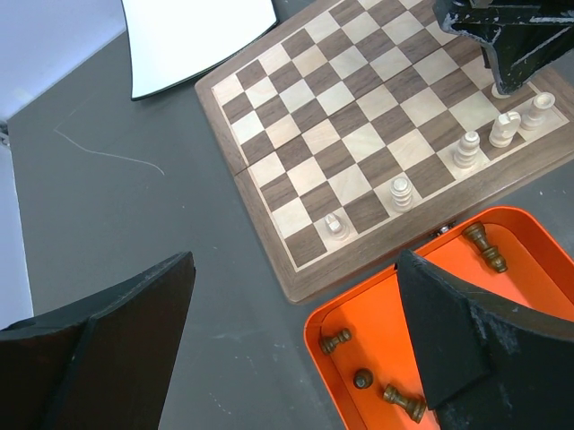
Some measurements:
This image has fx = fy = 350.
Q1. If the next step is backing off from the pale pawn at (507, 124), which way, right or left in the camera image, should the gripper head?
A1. Left

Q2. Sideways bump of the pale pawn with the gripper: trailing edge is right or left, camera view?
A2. Left

